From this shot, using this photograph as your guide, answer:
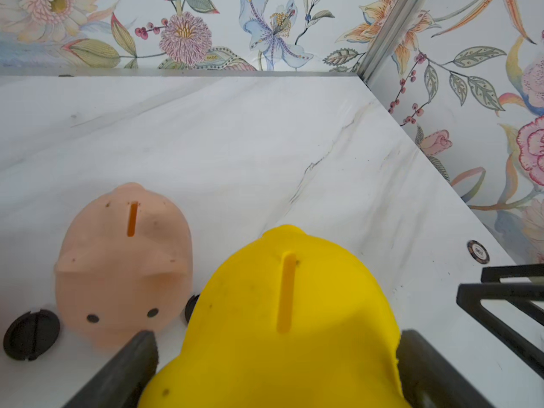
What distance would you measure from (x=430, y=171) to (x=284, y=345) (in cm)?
58.1

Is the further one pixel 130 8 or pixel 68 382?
pixel 130 8

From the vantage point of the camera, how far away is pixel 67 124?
0.355 metres

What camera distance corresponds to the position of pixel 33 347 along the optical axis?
239mm

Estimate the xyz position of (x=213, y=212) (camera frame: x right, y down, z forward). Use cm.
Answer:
(-7.1, 0.9, 35.8)

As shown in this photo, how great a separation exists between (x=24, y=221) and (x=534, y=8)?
770 millimetres

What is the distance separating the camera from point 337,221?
1.365 feet

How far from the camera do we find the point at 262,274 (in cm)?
10.6

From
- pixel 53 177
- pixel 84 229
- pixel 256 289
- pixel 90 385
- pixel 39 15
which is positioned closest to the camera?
pixel 90 385

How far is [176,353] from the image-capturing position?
0.272 m

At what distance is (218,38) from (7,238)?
16.43 inches

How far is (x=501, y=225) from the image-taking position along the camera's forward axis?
56.2 centimetres

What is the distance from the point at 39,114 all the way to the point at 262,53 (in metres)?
0.395

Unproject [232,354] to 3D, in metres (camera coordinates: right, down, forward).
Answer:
(-0.011, 0.041, 0.087)

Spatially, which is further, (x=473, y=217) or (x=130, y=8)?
(x=473, y=217)

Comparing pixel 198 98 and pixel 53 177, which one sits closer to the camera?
pixel 53 177

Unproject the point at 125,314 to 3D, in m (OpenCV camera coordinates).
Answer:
(-0.099, 0.069, 0.202)

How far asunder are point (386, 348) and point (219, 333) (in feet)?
0.179

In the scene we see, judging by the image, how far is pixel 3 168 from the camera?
0.306m

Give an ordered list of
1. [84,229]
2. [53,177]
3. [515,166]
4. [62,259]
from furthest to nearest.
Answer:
[515,166], [53,177], [84,229], [62,259]

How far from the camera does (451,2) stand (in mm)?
545

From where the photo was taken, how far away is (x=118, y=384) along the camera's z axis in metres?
0.076

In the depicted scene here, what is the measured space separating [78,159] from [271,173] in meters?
0.241
